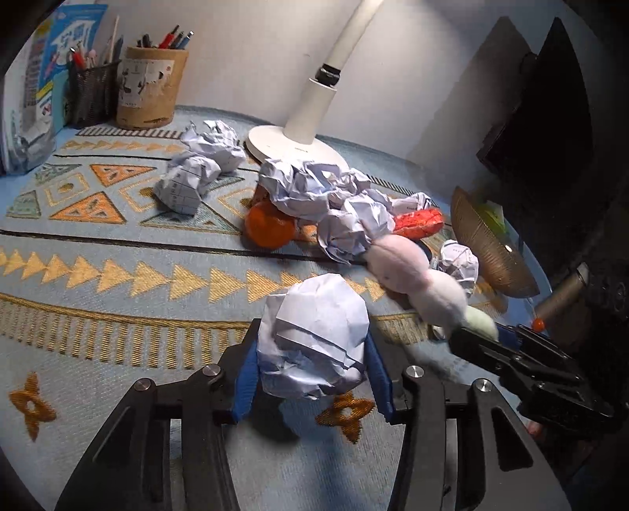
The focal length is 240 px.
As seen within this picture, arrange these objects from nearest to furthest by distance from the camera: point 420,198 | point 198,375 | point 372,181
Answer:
point 198,375, point 420,198, point 372,181

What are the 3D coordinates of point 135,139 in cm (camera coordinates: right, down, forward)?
(-22.7, -15.9, 22.0)

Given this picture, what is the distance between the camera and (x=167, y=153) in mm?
225

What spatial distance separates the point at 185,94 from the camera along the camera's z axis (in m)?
0.287

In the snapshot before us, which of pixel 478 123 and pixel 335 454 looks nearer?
pixel 335 454

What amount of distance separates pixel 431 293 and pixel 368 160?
38.4cm

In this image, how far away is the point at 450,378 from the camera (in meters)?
0.183

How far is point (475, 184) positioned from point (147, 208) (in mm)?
764

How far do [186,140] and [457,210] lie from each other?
40.5 centimetres

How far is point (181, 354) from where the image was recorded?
0.379ft

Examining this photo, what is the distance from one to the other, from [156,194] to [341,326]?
0.621 feet

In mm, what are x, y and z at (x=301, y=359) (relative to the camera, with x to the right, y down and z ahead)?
(-4, 39, 92)

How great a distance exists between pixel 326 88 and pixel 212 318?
1.052 ft

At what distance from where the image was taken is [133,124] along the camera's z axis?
224 mm

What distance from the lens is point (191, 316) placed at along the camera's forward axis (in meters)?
0.133

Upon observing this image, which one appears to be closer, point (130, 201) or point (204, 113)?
point (130, 201)

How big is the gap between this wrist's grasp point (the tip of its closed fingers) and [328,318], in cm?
3.8

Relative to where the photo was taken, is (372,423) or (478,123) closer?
(372,423)

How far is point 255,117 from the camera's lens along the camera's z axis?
1.171 ft

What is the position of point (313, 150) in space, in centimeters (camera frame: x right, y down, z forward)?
(0.3, -16.9, 33.7)

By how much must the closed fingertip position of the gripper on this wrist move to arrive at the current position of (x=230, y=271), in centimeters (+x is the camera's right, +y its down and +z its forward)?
(-5.8, -2.9, 3.7)

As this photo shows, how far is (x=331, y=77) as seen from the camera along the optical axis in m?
0.268

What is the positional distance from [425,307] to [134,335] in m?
0.191

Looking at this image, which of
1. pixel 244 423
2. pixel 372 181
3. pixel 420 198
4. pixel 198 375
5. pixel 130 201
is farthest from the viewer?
pixel 372 181

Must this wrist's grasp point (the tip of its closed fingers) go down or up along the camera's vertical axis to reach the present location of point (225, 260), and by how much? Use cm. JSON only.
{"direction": "up", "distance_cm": 3.7}

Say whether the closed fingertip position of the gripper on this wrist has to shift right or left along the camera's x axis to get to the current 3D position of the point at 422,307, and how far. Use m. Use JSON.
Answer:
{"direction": "right", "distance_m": 0.080}

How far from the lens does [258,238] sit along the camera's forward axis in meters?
0.182
